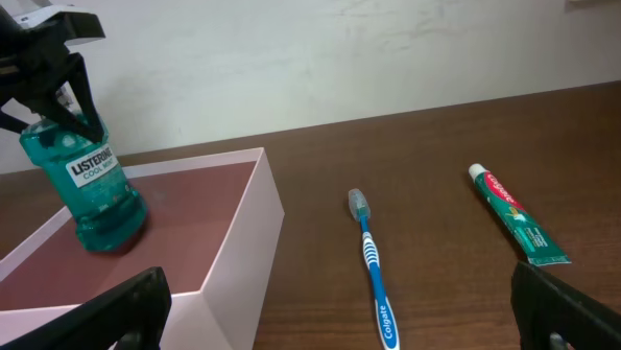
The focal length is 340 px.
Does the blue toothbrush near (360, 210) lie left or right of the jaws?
right
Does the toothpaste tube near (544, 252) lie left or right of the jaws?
right
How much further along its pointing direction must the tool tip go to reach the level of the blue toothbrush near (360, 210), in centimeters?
23.8
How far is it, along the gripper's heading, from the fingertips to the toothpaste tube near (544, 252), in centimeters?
15.4
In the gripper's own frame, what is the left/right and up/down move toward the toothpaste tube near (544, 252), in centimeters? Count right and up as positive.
17.8, -11.6
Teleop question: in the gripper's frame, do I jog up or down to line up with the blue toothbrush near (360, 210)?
down
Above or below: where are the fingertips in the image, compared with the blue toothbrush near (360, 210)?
below
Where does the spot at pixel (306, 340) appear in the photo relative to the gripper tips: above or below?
below
